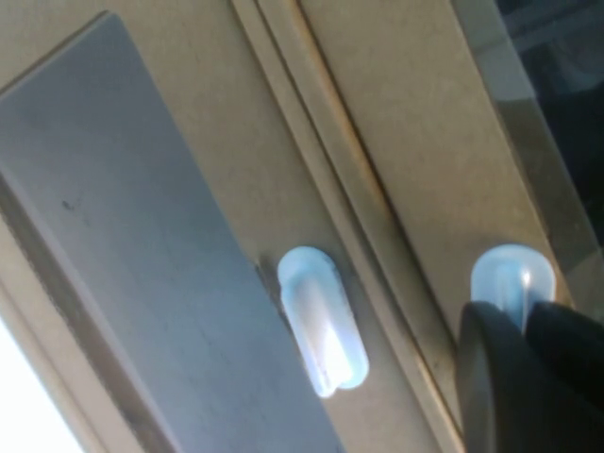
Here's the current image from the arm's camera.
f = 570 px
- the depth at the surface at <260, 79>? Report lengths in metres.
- About 0.123 metres
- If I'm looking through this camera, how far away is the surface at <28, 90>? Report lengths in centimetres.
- About 15.6 centimetres
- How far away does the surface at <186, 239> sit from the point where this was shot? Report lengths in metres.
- About 0.155 metres
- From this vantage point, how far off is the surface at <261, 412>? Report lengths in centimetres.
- About 17.0 centimetres
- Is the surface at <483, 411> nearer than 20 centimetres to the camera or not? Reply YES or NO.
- YES
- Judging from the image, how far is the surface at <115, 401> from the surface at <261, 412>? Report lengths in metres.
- About 0.060 metres
